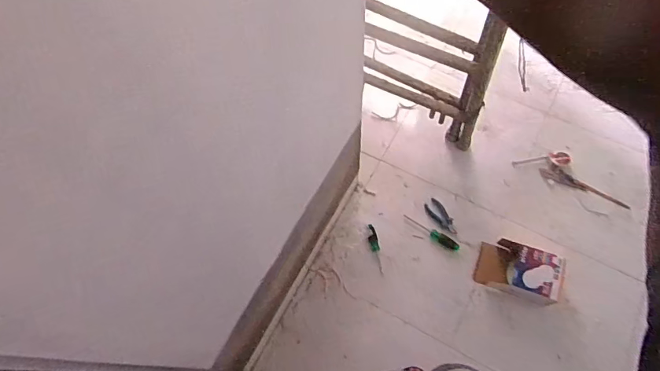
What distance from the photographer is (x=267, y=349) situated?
158.0cm

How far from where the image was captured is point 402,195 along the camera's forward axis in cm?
186.4

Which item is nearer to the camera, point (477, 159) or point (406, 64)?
point (477, 159)

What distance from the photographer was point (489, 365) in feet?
5.32

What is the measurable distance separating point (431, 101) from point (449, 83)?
55.5 centimetres

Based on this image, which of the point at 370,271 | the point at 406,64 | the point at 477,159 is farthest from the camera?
the point at 406,64

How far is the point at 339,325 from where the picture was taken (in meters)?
1.62

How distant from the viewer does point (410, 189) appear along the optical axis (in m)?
1.89

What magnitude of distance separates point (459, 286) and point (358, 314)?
0.41 metres

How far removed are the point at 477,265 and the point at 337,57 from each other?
111.7 cm

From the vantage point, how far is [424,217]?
1809mm

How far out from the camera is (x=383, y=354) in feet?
5.18

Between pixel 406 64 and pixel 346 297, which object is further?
pixel 406 64

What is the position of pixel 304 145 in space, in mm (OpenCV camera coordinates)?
(-59, -91, 1005)

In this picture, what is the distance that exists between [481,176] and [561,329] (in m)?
0.72

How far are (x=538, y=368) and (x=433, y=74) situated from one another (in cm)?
143.9

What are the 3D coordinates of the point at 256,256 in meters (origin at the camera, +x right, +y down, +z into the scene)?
(-0.177, 0.172, 1.076)

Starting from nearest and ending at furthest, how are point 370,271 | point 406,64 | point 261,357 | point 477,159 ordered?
point 261,357 → point 370,271 → point 477,159 → point 406,64

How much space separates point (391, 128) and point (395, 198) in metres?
0.36

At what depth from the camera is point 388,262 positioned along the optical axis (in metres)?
1.74

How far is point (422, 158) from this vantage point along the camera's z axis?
6.627 ft

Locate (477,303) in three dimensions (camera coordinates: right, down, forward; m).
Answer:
(0.557, 0.445, 1.666)
